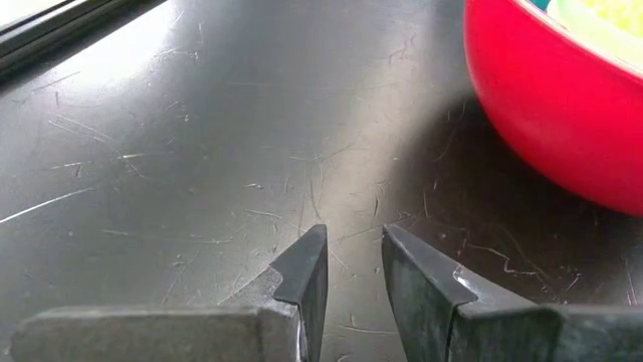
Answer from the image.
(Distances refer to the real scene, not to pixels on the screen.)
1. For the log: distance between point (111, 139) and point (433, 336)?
about 22 centimeters
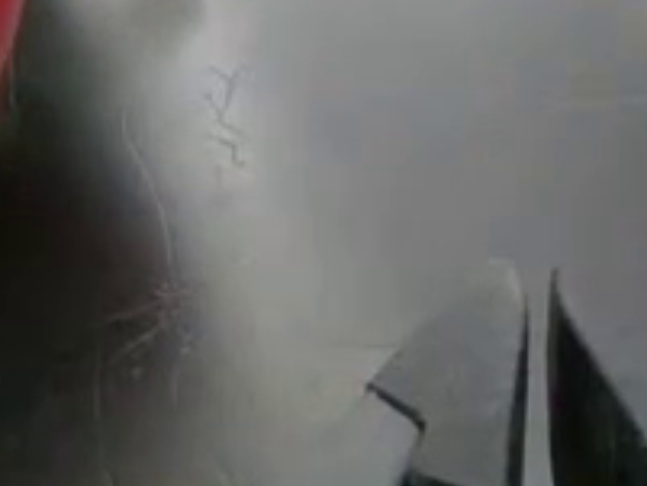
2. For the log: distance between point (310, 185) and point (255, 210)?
about 2 centimeters
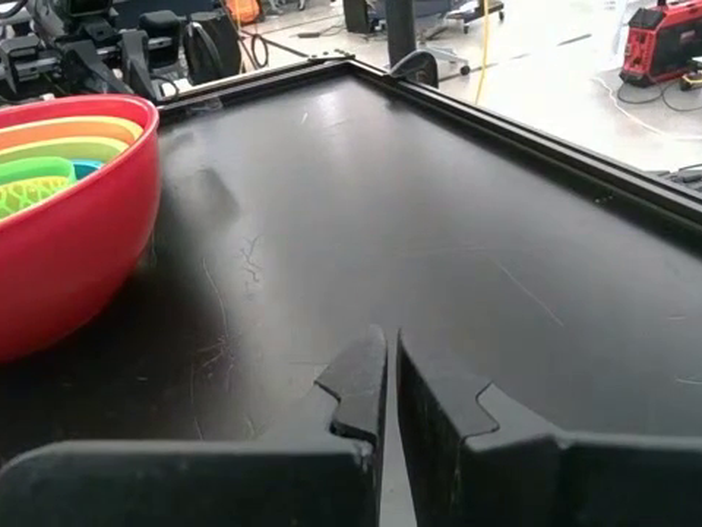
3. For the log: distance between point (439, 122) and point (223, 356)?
about 36 centimeters
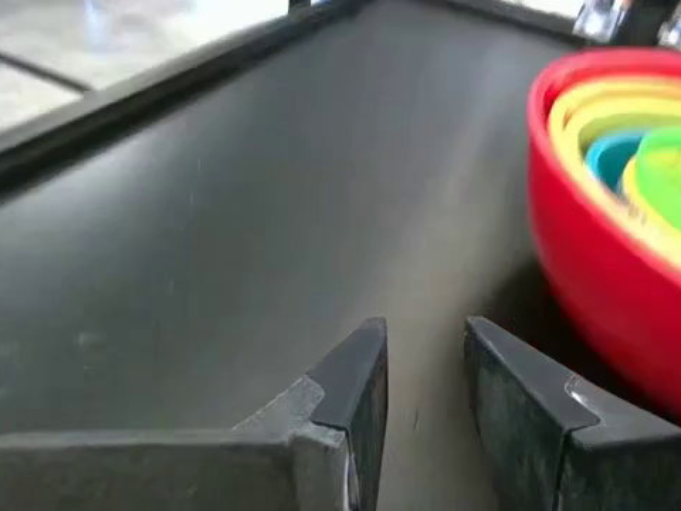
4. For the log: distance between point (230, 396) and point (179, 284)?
about 8 centimeters
